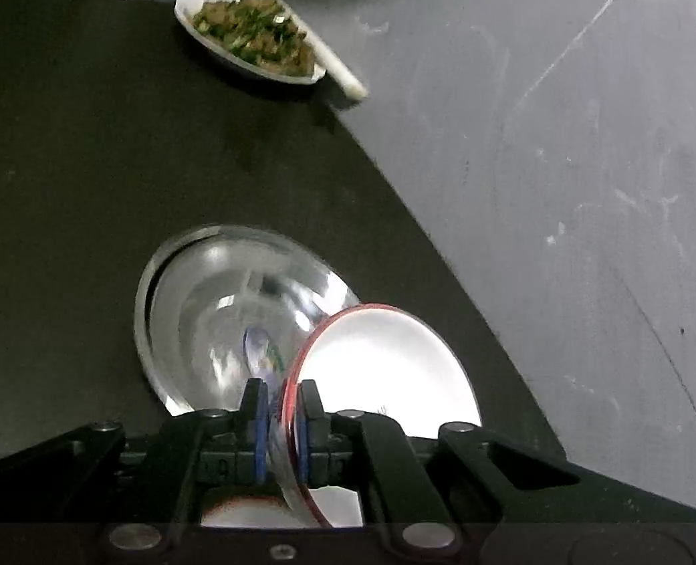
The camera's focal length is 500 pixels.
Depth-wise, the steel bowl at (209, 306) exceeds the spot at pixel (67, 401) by 77 mm.
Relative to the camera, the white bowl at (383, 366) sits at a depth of 193 mm.
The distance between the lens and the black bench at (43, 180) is 292 mm.
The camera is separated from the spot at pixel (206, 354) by 286 mm.
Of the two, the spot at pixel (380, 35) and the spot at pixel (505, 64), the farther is the spot at pixel (380, 35).
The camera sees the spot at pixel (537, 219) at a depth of 469 mm.
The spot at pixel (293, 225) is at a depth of 419 mm.
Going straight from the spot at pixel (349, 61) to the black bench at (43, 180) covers 405 mm.
